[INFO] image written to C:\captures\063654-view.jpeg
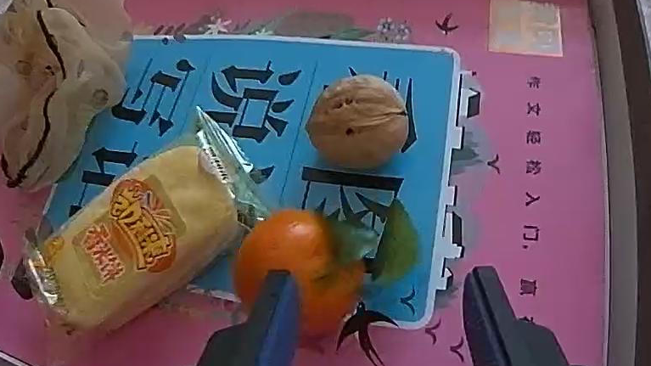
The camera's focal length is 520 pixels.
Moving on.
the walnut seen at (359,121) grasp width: 34 millimeters
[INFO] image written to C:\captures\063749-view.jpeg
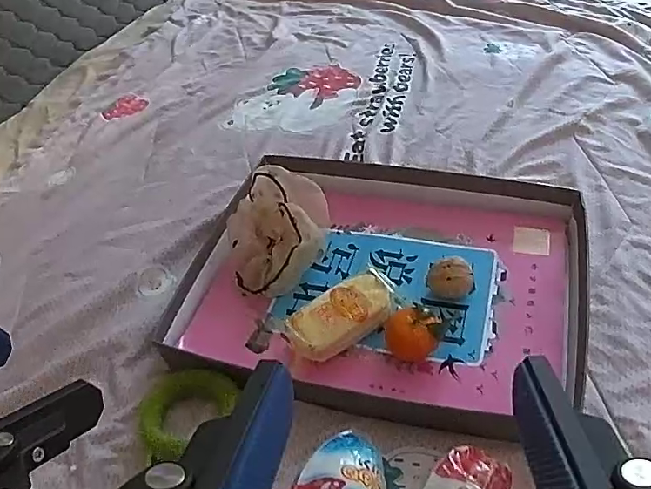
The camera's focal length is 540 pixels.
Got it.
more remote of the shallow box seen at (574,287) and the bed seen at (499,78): the bed
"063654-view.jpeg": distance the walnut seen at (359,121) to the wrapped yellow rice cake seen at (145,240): 81 millimeters
